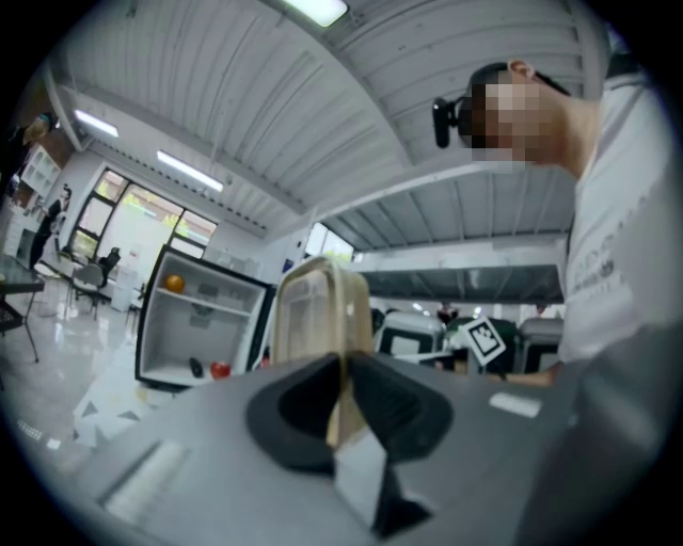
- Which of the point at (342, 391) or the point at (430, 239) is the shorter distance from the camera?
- the point at (342, 391)
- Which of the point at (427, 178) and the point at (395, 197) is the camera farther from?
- the point at (395, 197)
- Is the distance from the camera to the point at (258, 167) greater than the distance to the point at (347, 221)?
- yes
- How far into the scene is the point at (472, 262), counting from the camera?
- approx. 42.1 centimetres
